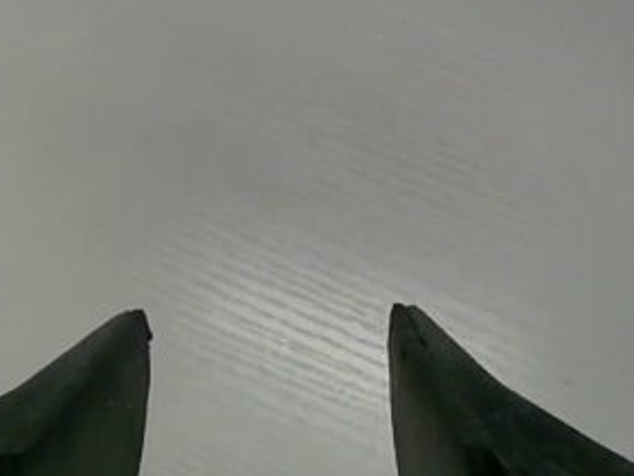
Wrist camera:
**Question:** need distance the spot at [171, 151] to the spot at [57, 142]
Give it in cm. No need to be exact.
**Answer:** 4 cm

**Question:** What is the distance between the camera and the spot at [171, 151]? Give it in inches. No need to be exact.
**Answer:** 13 in

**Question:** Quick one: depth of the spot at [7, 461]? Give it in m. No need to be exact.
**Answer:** 0.09 m

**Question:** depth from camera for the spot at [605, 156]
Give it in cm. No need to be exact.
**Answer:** 35 cm

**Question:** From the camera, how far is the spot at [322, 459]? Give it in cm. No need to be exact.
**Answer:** 30 cm

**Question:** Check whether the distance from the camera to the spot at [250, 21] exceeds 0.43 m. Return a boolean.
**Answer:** false

